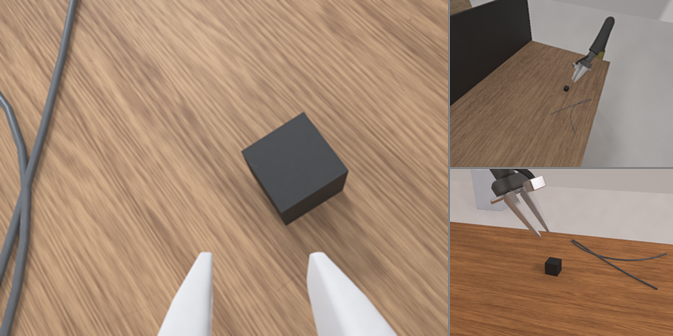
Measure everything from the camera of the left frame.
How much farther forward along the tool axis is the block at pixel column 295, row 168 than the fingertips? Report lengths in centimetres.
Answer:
6.0 cm
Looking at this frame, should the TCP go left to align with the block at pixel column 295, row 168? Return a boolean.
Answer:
false
